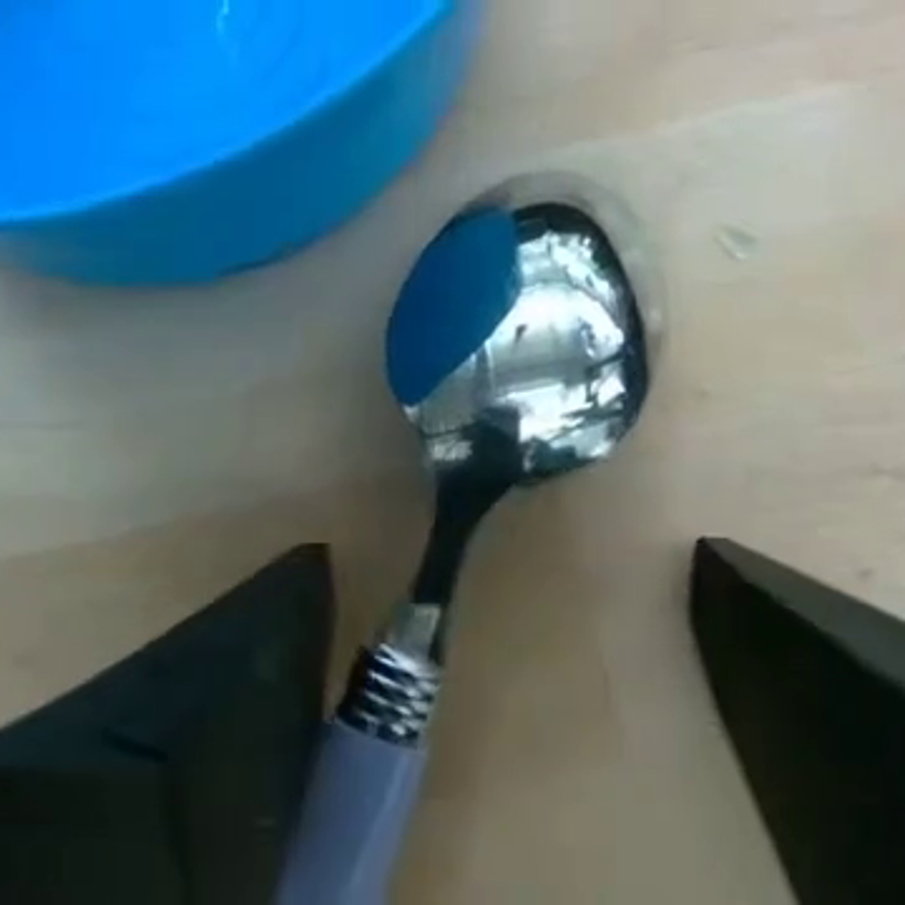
From which side should air be blown at the blue bowl seen at 26,114 to move it toward the photo's middle, right or left? Format: JSON Answer: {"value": "left"}
If this photo were printed and then turned round through a half circle, which side would the blue bowl seen at 26,114 be on, right or left? Format: JSON Answer: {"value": "right"}
